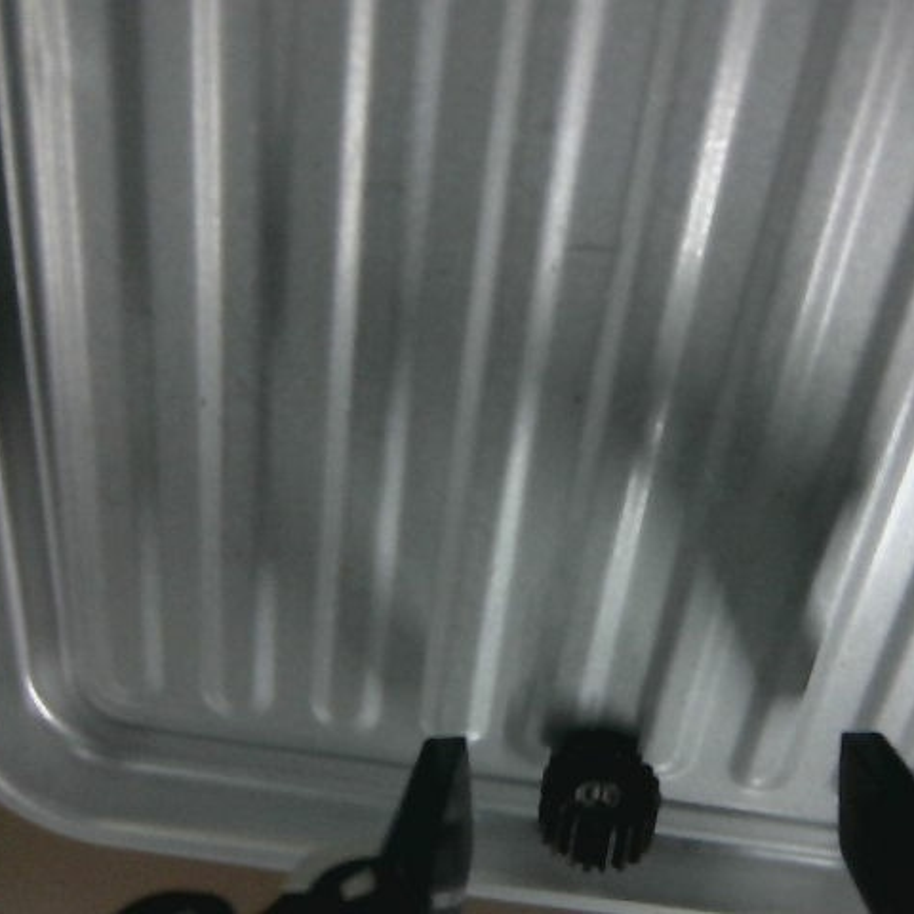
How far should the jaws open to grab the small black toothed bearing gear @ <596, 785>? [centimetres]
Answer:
2.1 centimetres
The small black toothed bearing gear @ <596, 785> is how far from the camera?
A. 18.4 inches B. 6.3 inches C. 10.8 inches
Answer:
B
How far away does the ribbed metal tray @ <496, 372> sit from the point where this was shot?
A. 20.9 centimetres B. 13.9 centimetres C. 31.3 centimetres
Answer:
B
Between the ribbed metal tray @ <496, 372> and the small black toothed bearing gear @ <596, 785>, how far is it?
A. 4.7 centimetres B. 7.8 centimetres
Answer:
B
